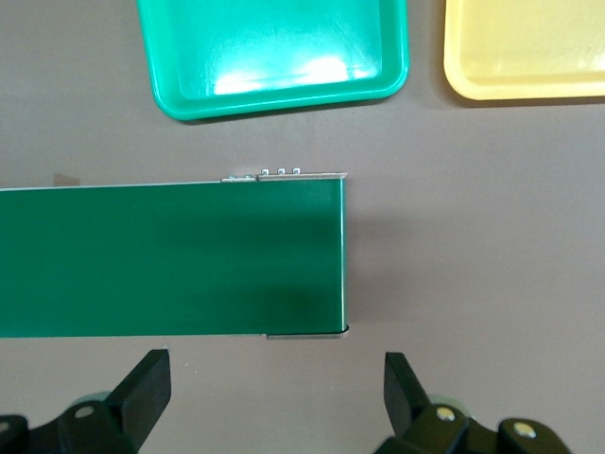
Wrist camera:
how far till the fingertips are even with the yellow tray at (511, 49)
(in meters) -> 0.224 meters
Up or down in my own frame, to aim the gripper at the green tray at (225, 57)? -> up
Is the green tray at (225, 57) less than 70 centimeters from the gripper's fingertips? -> yes
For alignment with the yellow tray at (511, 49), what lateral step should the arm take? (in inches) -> right: 8.7 inches
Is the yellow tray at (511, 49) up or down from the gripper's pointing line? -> up
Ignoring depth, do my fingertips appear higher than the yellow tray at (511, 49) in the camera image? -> no
